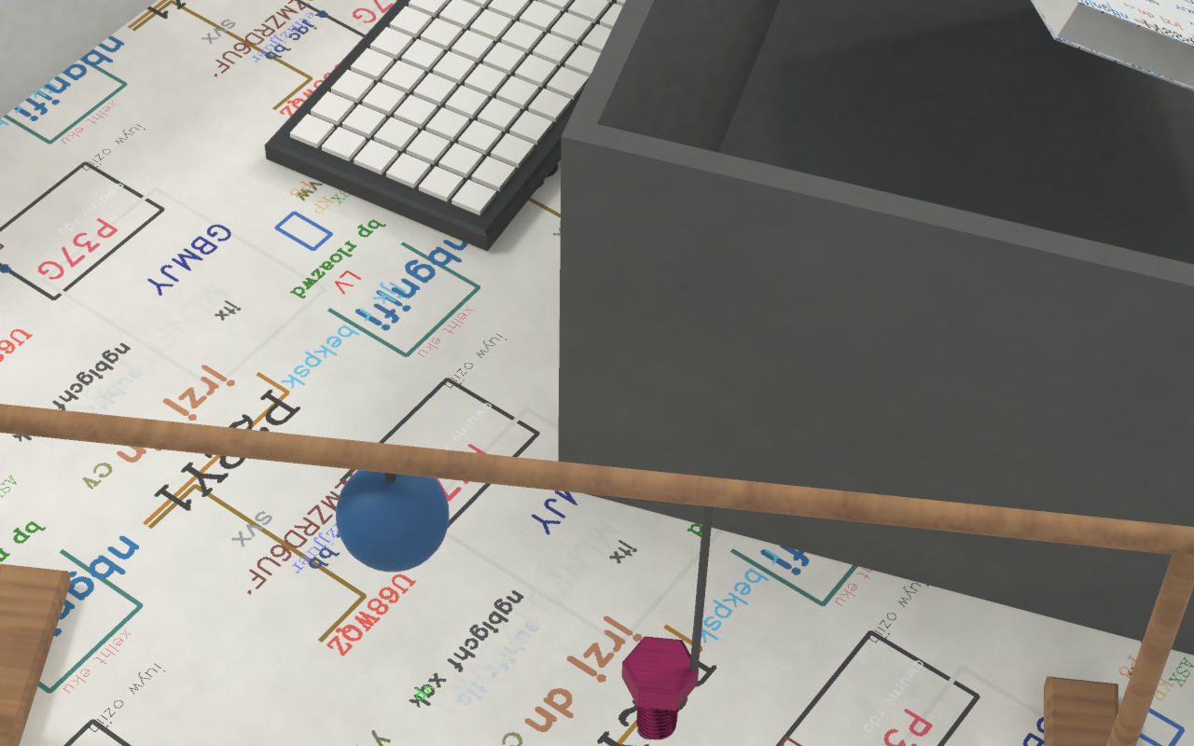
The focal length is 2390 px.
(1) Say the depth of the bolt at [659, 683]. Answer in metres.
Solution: 0.886
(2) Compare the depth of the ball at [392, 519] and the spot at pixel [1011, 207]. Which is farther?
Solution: spot at pixel [1011, 207]
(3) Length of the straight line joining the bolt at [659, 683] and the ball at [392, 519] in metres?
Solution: 0.132
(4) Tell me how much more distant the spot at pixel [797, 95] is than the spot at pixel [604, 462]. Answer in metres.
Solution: 0.189
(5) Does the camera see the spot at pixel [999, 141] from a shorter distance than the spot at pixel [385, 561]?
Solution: No
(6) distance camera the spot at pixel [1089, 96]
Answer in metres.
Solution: 1.252
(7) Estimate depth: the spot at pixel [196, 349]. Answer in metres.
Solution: 1.132
